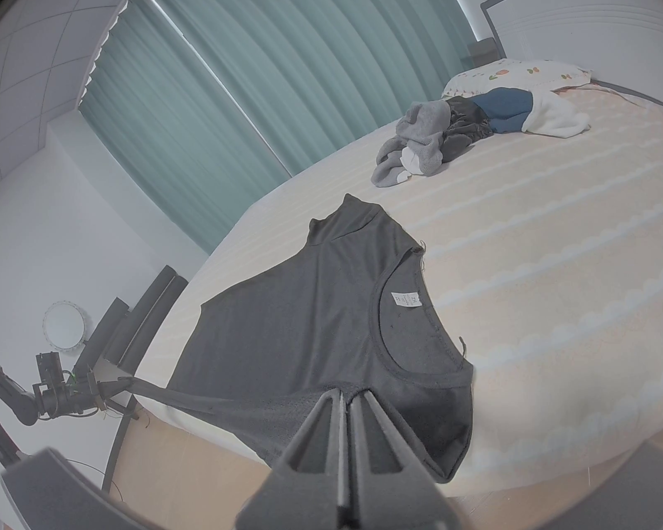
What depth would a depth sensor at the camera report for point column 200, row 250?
97.5 inches.
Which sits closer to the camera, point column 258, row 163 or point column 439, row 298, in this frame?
Point column 439, row 298.
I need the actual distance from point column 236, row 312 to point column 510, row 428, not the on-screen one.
19.4 inches.
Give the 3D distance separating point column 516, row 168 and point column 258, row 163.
73.6 inches.
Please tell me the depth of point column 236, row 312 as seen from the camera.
17.9 inches.
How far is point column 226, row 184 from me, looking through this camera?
74.5 inches.
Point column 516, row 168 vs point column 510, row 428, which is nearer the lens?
Point column 510, row 428.
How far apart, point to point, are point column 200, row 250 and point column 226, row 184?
40.9 inches.
